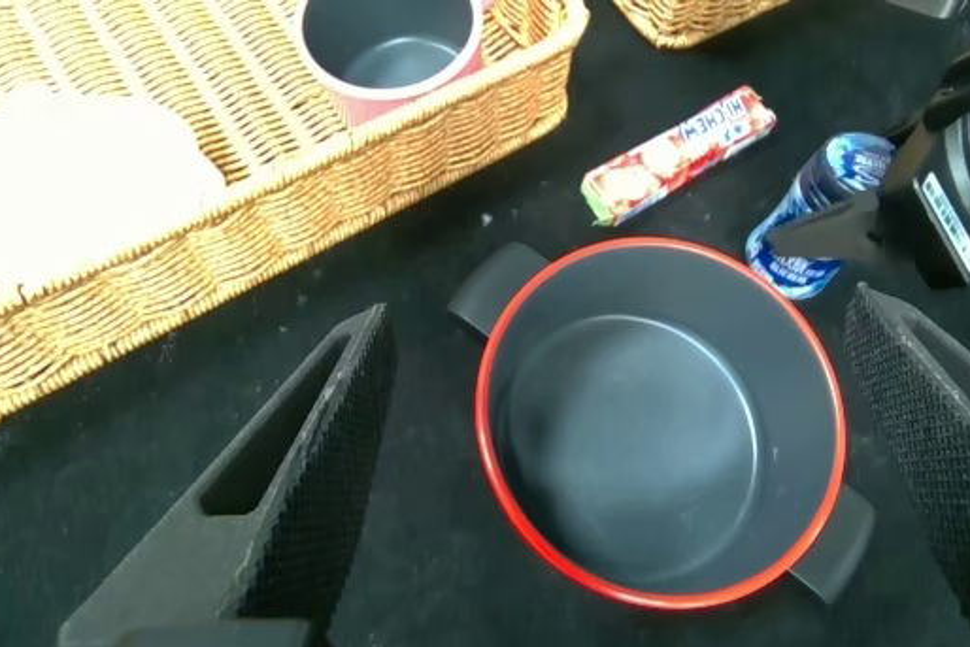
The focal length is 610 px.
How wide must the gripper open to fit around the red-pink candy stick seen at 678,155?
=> 0.031 m
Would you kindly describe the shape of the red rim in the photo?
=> Round, like a circle
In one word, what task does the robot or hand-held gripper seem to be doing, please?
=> Grasping
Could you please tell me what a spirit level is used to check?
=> Whether a surface is level
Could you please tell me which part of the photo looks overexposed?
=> The left side
